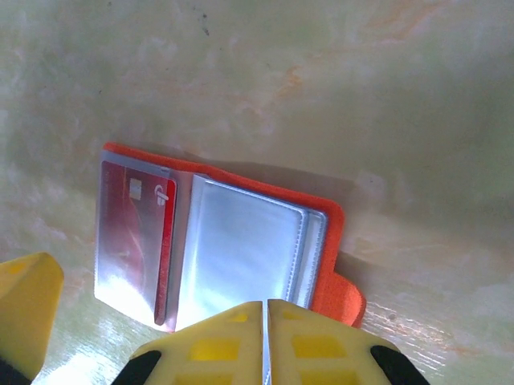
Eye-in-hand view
Q: How far would my fingertips travel in a straight line to get to the card holder at (x=198, y=240) (centimeters)?
A: ~7 centimeters
